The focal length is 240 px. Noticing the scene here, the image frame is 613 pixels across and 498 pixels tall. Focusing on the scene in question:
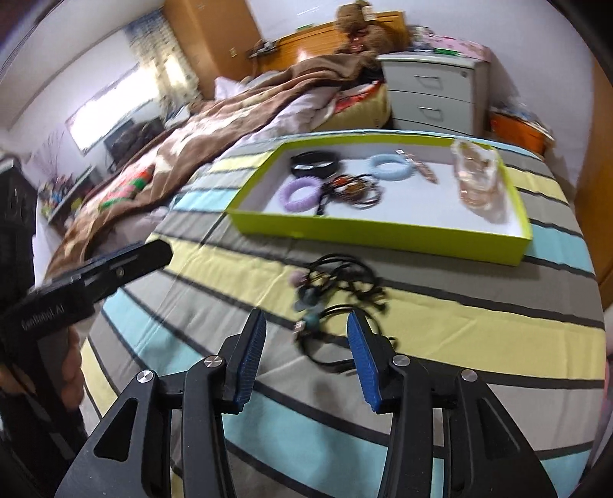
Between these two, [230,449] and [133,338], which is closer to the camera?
[230,449]

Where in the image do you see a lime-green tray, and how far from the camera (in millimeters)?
(367,234), 177 millimeters

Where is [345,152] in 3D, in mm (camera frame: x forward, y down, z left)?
(281, -135, -53)

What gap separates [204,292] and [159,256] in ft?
0.32

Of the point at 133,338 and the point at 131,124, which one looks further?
the point at 131,124

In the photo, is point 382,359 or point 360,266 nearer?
point 382,359

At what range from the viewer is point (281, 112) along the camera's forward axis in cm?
67.2

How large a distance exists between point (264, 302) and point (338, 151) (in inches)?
8.41

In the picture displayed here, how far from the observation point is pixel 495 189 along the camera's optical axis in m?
0.16

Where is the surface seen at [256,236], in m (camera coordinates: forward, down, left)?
(0.241, -0.021, 0.051)

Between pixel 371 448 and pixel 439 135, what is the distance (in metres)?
0.38

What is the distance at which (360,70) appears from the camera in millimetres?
815

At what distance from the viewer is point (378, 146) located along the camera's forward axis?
25.9 cm

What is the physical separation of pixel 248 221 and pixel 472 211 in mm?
219

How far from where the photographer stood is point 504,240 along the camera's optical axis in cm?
12.2

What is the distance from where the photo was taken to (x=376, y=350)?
0.274 feet

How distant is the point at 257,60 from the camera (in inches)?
62.27

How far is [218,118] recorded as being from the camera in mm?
1071
